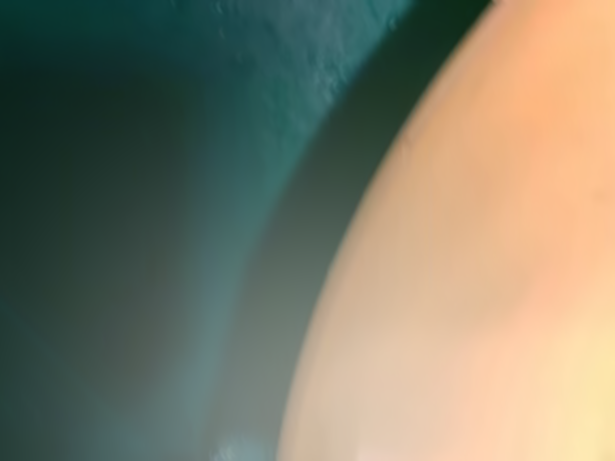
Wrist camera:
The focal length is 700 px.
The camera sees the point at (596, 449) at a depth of 0.109 m.
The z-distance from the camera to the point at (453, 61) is 0.092 m.
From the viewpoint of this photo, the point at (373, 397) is 0.098 m away.
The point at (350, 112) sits 0.090 m from the camera.
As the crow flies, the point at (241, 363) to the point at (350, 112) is 0.037 m.
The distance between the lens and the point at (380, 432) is 0.099 m.
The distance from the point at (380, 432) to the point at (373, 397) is 0.005 m.
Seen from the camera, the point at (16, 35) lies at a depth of 0.080 m.
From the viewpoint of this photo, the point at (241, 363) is 0.095 m away.
